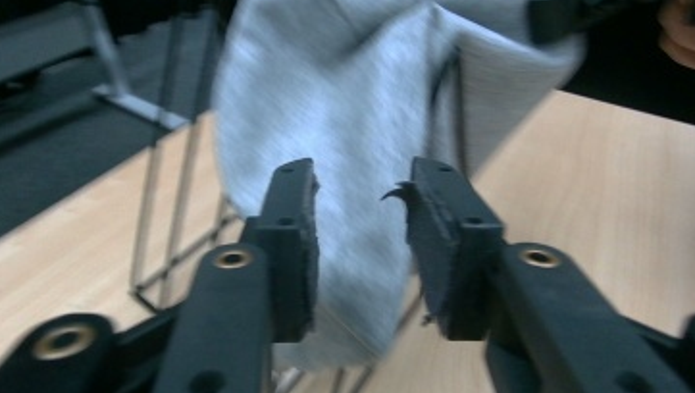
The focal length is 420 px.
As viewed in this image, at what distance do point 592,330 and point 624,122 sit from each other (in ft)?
1.61

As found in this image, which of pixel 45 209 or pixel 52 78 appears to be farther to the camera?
pixel 52 78

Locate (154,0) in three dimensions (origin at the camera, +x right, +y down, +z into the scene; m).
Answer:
(-0.983, -0.998, 2.082)

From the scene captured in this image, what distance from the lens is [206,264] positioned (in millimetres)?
72

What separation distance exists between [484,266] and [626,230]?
328 mm

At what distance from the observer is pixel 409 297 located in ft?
0.93

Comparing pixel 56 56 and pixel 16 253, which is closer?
pixel 16 253

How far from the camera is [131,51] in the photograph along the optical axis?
198.6 centimetres

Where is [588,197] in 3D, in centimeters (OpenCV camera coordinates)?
(20.7, 0.1, 36.5)

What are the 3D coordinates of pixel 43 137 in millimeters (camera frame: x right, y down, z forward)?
(-1108, -214, 1465)

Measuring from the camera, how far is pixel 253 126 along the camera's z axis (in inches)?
7.00

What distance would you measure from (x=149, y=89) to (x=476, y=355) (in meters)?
1.82

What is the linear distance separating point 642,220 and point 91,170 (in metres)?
1.48

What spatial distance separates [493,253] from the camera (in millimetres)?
75

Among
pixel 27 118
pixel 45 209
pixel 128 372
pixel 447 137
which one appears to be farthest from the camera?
pixel 27 118

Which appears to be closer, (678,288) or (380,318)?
(380,318)

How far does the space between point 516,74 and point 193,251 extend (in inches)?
9.53

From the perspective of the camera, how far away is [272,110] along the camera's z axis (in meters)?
0.18

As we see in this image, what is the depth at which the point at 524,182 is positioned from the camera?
0.38m

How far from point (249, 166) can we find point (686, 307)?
0.30 meters

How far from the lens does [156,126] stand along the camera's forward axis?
5.023ft

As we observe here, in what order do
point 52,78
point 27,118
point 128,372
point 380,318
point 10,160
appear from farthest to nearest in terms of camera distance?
1. point 52,78
2. point 27,118
3. point 10,160
4. point 380,318
5. point 128,372

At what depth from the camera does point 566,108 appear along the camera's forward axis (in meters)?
0.47
